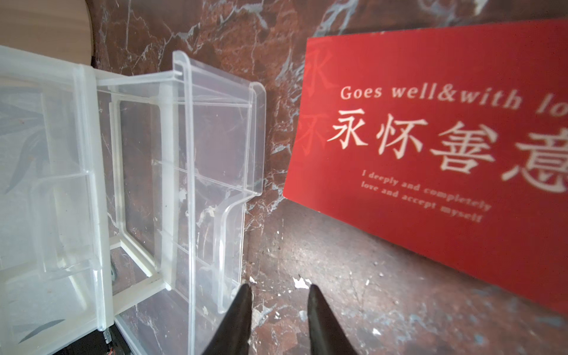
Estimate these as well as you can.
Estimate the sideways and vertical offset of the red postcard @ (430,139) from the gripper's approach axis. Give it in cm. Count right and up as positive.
(7.1, 6.1)
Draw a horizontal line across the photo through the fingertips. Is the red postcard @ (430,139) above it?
yes
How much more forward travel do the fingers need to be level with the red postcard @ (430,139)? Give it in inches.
1.2
